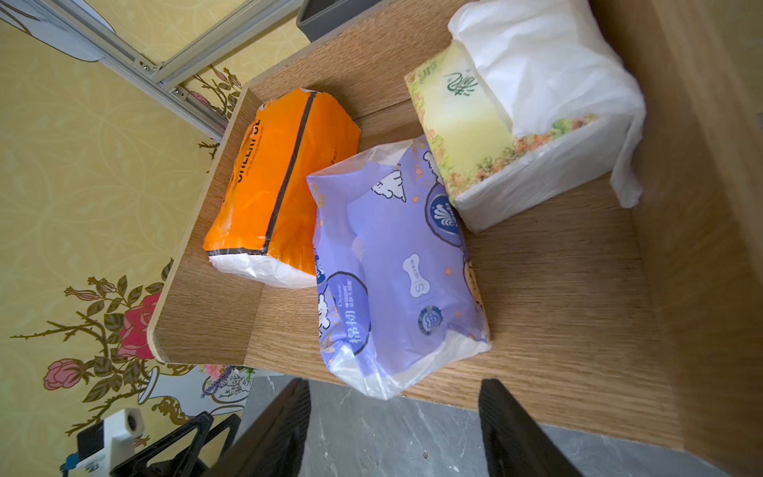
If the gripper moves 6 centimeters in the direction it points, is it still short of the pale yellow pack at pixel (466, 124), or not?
Yep.
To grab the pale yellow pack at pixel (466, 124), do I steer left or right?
Going by the photo, right.
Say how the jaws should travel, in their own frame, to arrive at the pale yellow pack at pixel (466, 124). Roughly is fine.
The TCP reaches the pale yellow pack at pixel (466, 124) after a tool-frame translation of 4 centimeters to the right, 7 centimeters up and 11 centimeters forward.
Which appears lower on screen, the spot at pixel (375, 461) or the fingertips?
The spot at pixel (375, 461) is lower in the 2D image.
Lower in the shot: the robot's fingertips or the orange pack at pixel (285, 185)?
In the shot, the robot's fingertips appear lower than the orange pack at pixel (285, 185).
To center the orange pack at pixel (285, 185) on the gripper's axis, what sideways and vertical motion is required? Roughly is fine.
8 centimeters to the left and 3 centimeters up should do it.
